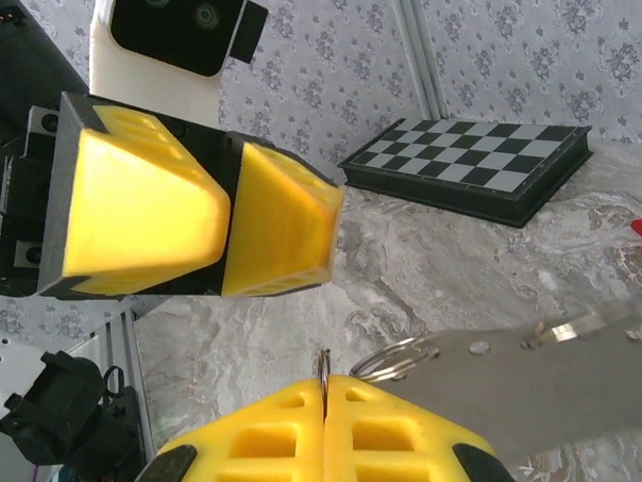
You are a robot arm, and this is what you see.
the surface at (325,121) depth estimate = 79.9 centimetres
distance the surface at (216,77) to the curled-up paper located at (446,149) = no curled-up paper visible
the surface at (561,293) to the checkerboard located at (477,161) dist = 24.4 centimetres
